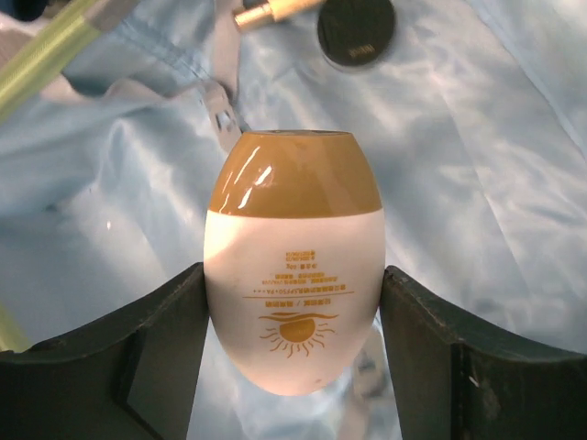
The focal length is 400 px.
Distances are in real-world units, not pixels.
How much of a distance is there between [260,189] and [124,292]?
0.309 m

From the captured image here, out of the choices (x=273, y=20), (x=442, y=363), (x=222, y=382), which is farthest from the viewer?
(x=222, y=382)

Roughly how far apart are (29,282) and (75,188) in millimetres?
100

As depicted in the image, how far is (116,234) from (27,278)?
0.081 meters

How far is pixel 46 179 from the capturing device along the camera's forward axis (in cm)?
35.5

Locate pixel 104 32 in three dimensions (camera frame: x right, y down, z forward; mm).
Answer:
(-124, -123, 261)

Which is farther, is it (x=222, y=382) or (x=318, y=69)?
(x=222, y=382)

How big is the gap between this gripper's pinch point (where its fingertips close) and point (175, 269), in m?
0.249

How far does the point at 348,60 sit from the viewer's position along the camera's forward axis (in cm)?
31.5

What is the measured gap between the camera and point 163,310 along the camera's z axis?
0.317ft

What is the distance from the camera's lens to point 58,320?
0.322 meters

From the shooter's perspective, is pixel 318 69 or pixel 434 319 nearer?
pixel 434 319

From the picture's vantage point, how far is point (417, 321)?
0.092m

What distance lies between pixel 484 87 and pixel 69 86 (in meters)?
0.305

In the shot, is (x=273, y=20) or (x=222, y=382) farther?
(x=222, y=382)

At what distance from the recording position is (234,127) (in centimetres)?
35.0

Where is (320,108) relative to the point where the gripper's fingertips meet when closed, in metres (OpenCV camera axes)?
(0.023, -0.113, 0.183)

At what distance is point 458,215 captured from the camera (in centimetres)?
33.4

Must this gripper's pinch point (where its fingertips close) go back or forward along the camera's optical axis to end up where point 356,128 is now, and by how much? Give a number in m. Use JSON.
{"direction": "forward", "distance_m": 0.186}

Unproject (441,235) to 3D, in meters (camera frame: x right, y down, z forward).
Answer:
(0.126, 0.013, 0.334)

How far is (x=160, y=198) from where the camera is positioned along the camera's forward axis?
35.8 centimetres

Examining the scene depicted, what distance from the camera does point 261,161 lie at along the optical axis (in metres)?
0.118

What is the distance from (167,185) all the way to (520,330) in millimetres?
327

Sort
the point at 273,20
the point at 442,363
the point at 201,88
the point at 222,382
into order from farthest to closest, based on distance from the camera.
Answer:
the point at 222,382 > the point at 201,88 > the point at 273,20 > the point at 442,363

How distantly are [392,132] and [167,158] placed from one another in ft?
0.650

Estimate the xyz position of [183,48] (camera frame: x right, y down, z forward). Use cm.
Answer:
(-9.2, -14.5, 33.7)

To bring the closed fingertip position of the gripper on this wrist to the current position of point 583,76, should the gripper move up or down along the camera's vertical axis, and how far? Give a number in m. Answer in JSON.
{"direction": "up", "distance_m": 0.099}
